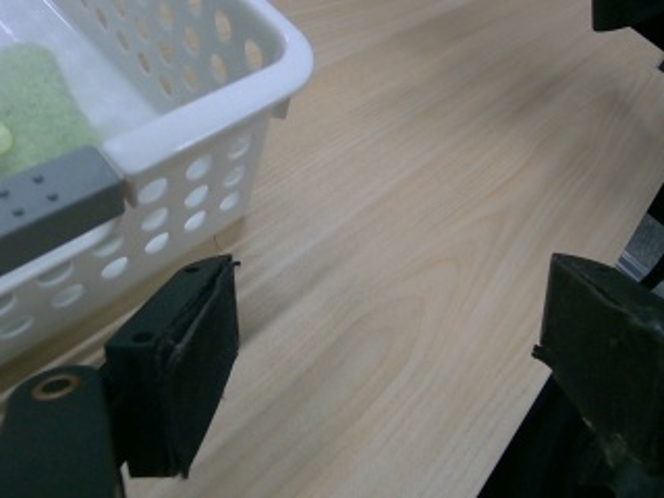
- Q: distance between pixel 351,167 and the grey handle @ 9,212? Roughly is fine.
- 16 cm
- Is the grey handle @ 9,212 nearer the camera than pixel 575,142, or is it the reverse?
- the grey handle @ 9,212
- Which is the more faraway one, pixel 351,167 or pixel 488,389?
- pixel 351,167
- Pixel 297,133 from pixel 488,389, distance? Roughly is fine.
- 15 cm
